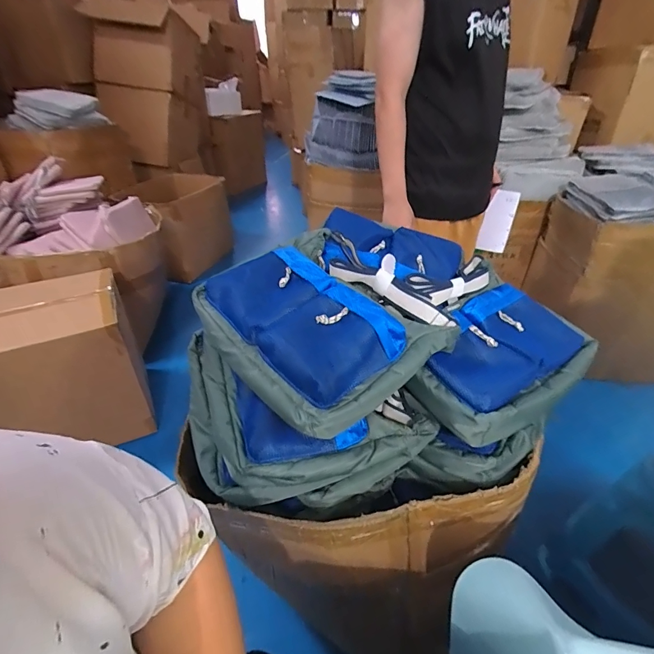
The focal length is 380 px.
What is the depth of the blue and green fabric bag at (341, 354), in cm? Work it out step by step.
Edge pixels: (246, 262), (371, 413)
Actual size ≈ 32.1 cm
Size in the image = √((371 - 246)² + (413 - 262)²) = 196 px
Distance from the camera = focal length · actual size / size in the image = 380 · 32.1 / 196 = 62.2 cm
